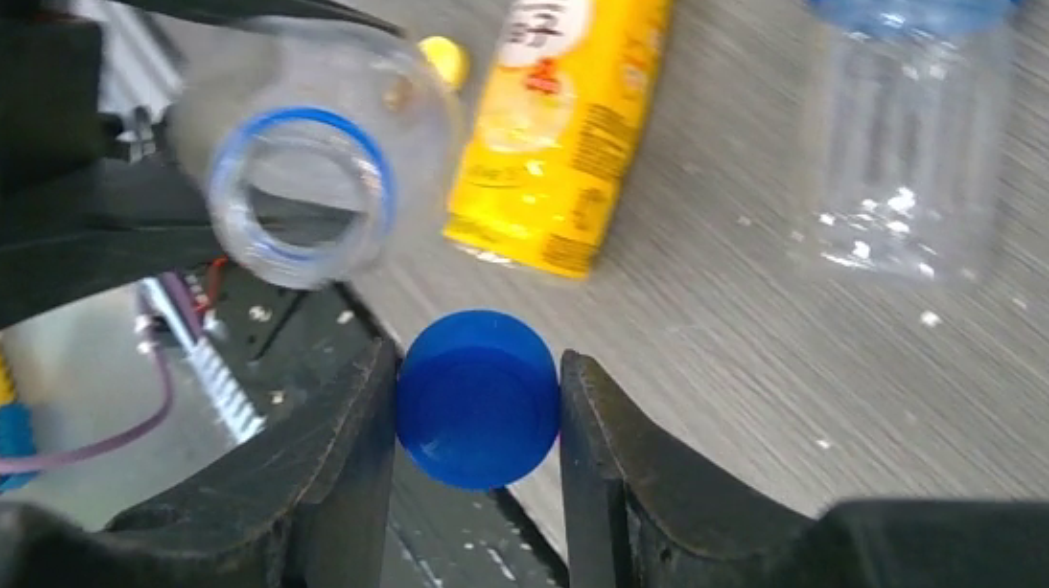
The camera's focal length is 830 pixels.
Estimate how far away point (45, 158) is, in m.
0.203
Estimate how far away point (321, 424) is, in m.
0.103
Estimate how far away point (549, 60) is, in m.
0.343
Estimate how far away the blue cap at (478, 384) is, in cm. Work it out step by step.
True size ≈ 3.1 cm
Opposite edges: (478, 311), (478, 489)
Apparent size = 489 - 311 = 178 px
Distance = focal length · true size / apparent size = 830 · 3.1 / 178 = 14.5 cm
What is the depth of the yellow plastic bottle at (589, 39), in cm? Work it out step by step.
True size ≈ 6.7 cm
Opposite edges: (510, 15), (659, 61)
Apparent size = √((659 - 510)² + (61 - 15)²) = 156 px
Distance = focal length · true size / apparent size = 830 · 6.7 / 156 = 35.6 cm
